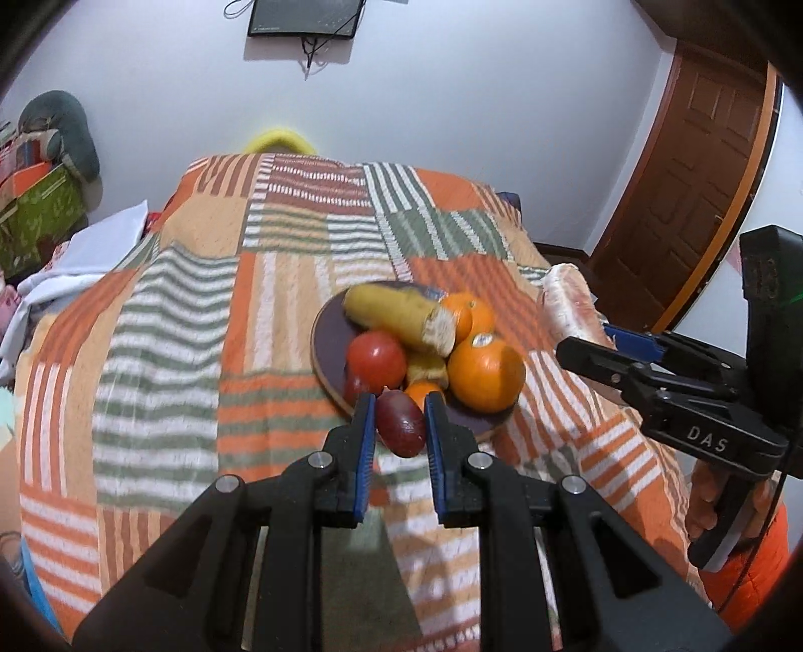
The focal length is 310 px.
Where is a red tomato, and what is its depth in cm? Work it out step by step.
Pixel: (377, 357)
Edge pixels: (347, 366), (407, 366)
Span in pixels = 407 - 347 = 60 px
True span: about 4.5 cm
Depth = focal length * true span / span in pixels = 310 * 4.5 / 60 = 23.2 cm
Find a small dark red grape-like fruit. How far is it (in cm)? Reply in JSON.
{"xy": [400, 424], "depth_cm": 11.0}
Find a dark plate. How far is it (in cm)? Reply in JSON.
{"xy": [322, 334], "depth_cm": 25.5}
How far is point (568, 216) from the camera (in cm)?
177.1
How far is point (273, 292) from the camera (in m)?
0.305
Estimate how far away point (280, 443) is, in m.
0.192
